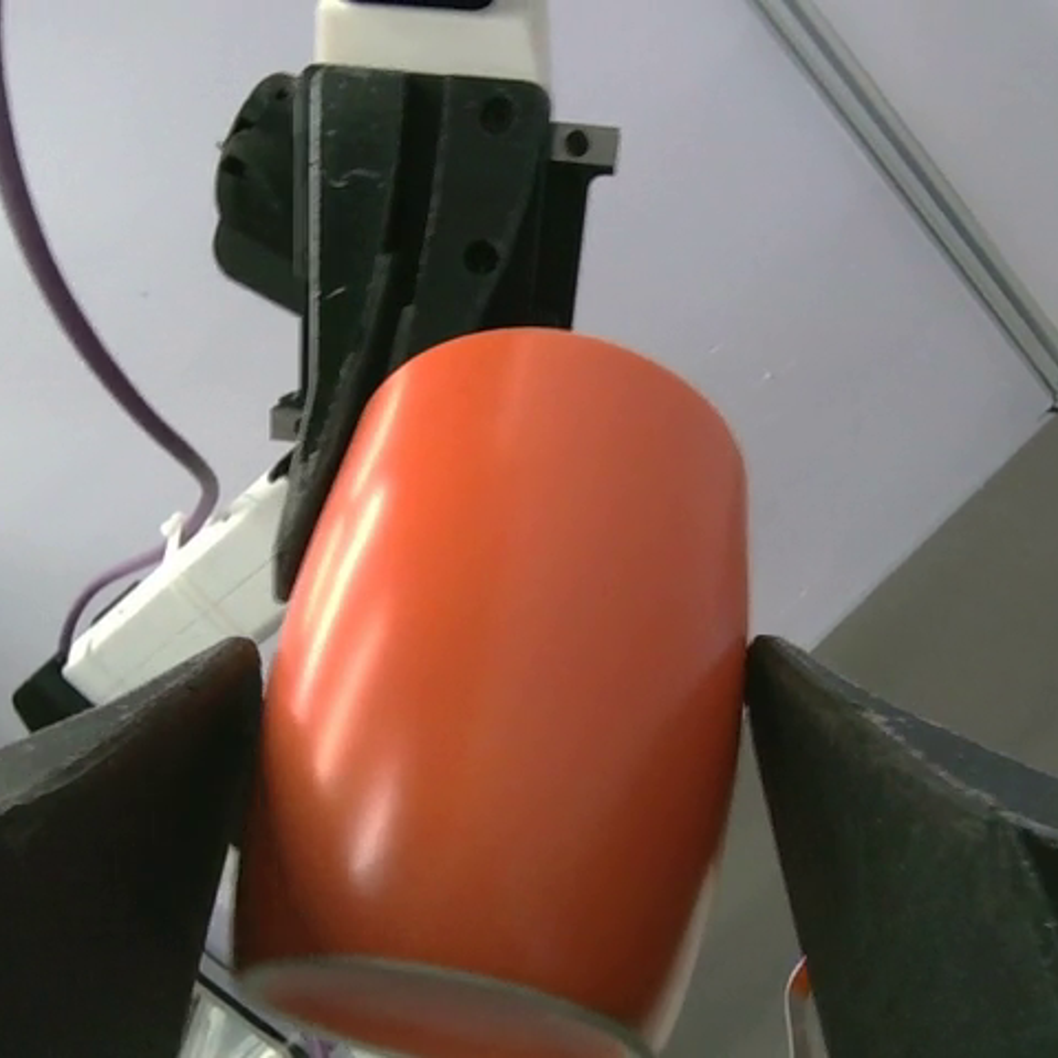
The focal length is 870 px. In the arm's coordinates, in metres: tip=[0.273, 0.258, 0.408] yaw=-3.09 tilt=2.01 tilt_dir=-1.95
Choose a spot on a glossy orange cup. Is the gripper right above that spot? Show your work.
Glossy orange cup: pixel (503, 684)
Going straight down, the gripper lands at: (502, 653)
Gap right in the picture ≈ 0.009 m
Gap up in the picture ≈ -0.040 m
Picture right, in the arm's axes = (cos(yaw), sin(yaw)) = (cos(-3.09), sin(-3.09)) = (-0.999, -0.052)
Picture up, in the arm's axes = (-sin(yaw), cos(yaw)) = (0.052, -0.999)
Move = gap right * picture right + gap up * picture up = 0.009 * (-0.999, -0.052) + (-0.040) * (0.052, -0.999) = (-0.011, 0.039) m
Goal = tip + move = (0.273, 0.258) + (-0.011, 0.039) = (0.262, 0.297) m
Length of the move = sqrt((-0.011)^2 + 0.039^2) = 0.041 m
Lined up (within 0.02 m)? 0.041 >= 0.02, so no
